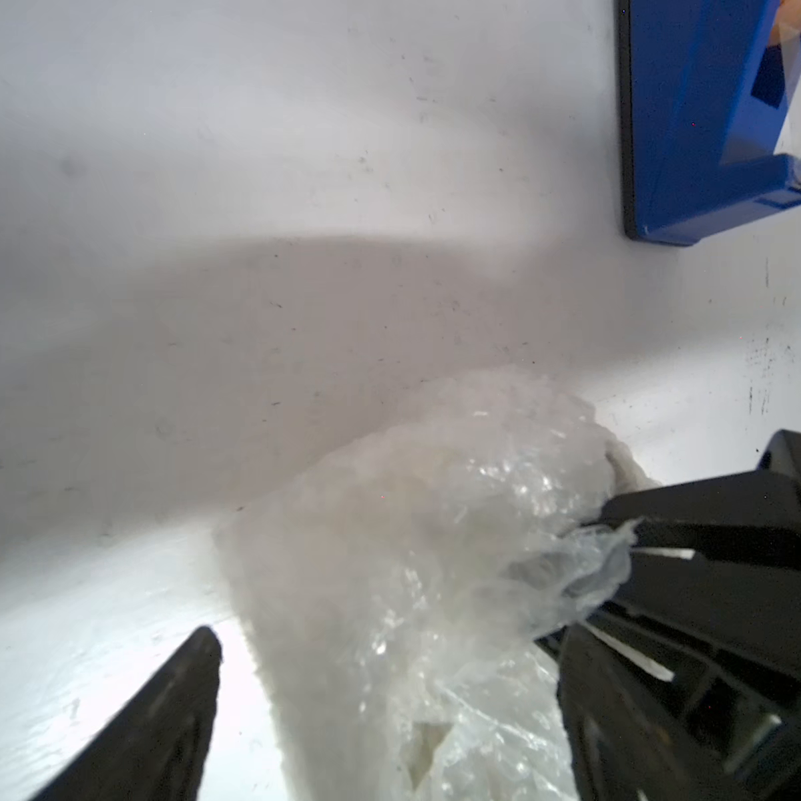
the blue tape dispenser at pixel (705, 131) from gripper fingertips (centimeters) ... 24.4
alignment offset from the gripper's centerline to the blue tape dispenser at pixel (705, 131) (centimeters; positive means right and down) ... 14.5, -9.6
